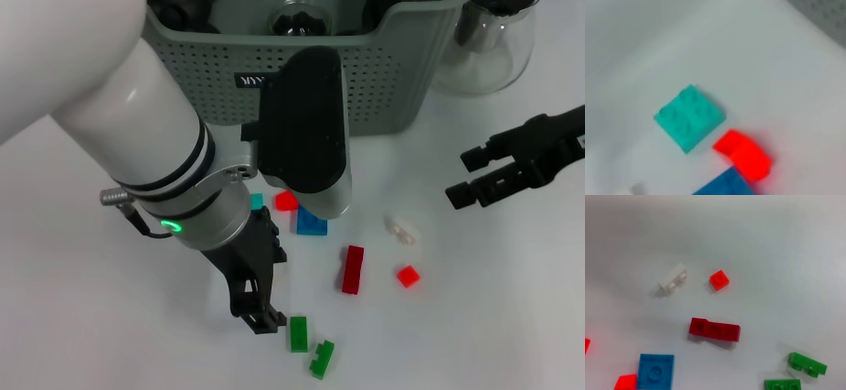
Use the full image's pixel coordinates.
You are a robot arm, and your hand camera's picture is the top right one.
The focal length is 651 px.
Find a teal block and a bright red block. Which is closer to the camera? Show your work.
Teal block: at (689, 117), depth ≈ 38.2 cm
Bright red block: at (743, 154), depth ≈ 34.4 cm
Depths: 34.4 < 38.2
Closer to the camera: bright red block
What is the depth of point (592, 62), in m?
0.461
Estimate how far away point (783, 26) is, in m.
0.399
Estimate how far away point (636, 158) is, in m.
0.394
